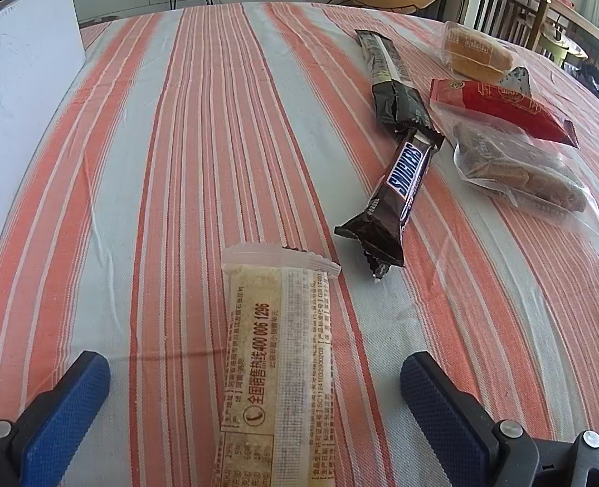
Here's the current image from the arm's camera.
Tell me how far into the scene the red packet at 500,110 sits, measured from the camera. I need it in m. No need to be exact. 0.22 m
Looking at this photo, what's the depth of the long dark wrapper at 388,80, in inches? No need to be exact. 9 in
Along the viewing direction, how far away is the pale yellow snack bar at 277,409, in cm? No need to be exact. 9 cm
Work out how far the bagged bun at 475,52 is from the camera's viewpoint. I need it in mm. 263 mm
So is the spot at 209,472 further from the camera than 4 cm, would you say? yes
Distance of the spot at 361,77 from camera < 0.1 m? no
